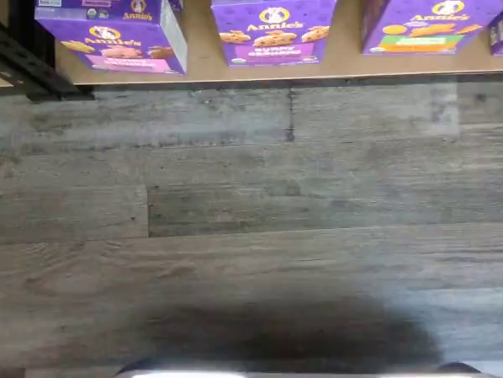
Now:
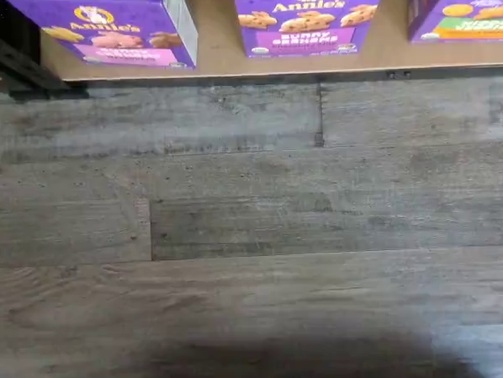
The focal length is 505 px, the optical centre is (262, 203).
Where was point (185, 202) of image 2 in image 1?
[177, 188]
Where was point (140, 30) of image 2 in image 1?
[140, 44]
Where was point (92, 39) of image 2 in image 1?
[102, 50]
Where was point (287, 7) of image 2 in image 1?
[257, 27]
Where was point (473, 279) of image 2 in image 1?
[417, 251]
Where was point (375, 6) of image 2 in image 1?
[328, 26]
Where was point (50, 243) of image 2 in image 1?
[61, 223]
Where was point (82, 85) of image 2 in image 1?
[88, 88]
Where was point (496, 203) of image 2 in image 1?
[437, 188]
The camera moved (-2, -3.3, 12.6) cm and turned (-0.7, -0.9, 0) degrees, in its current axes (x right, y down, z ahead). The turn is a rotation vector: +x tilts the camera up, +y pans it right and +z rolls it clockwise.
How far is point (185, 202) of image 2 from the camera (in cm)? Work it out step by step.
In image 1: (177, 188)
Lens distortion: small
With the camera's turn undone = (177, 188) rotated by (0.7, 0.9, 0) degrees = (185, 182)
Shift in y = 182 − 202 = -20 px
Pixels from centre = 182 − 203 = -21 px
Depth = (focal length × move down − pixels from centre × move ahead) / shift = (505 × (-3.3) − (-21) × 12.6) / (-20) = (-1666.5 − (-264.6)) / (-20) = -1401.9 / (-20) = 70.1 cm
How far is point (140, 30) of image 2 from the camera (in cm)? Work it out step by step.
In image 1: (140, 44)
Lens distortion: small
With the camera's turn undone = (140, 44) rotated by (0.7, 0.9, 0) degrees = (148, 38)
Shift in x = 148 − 140 = 8 px, too small to triangulate
Depth ≈ 49.4 cm
